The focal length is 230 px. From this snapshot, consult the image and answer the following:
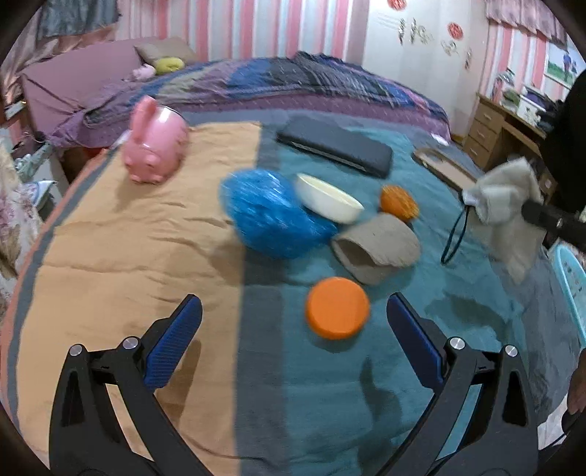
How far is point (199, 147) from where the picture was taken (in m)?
0.269

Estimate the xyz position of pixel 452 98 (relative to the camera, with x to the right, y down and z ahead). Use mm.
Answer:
(1808, -1522, 1731)

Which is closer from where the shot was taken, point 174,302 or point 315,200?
point 174,302

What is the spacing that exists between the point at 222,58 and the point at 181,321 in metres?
2.876

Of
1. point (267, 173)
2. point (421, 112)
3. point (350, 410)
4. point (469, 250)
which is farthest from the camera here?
point (421, 112)

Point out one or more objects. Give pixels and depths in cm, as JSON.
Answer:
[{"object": "orange lid", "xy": [337, 308], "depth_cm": 12.6}, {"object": "crumpled blue plastic bag", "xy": [271, 214], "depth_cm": 14.7}, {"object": "white lid", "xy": [327, 197], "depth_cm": 16.3}, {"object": "teal blanket", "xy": [329, 384], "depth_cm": 10.5}]

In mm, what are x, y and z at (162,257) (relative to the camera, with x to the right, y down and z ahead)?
(-100, 19, 153)

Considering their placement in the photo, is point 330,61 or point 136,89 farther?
point 330,61

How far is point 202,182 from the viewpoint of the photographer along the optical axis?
222mm

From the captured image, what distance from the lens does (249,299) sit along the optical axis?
0.464 feet

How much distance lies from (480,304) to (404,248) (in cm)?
9.8

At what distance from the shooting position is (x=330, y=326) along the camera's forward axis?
11.9 centimetres

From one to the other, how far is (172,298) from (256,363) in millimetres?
70

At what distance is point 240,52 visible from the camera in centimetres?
192.6

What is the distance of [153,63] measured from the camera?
1338 mm

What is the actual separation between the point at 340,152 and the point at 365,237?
0.151 m

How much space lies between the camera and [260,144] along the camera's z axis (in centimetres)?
27.4

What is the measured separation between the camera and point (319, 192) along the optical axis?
0.164 meters
